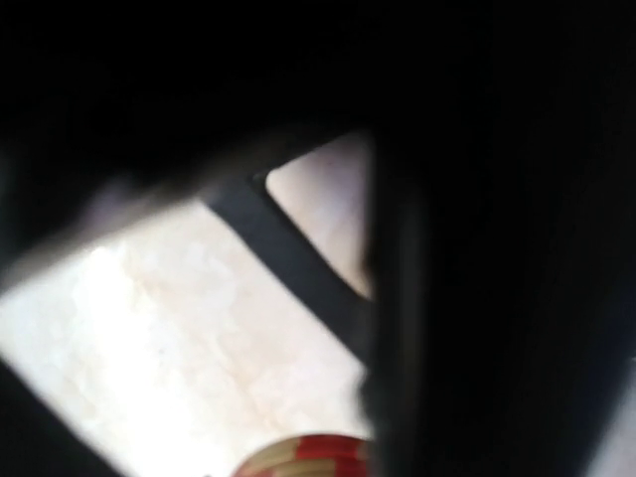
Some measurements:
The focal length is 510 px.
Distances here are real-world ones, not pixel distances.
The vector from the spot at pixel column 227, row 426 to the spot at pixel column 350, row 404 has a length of 4.6 centimeters.
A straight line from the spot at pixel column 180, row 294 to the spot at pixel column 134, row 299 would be 1.7 centimeters long.
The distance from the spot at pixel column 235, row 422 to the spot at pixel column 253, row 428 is 0.7 centimeters.
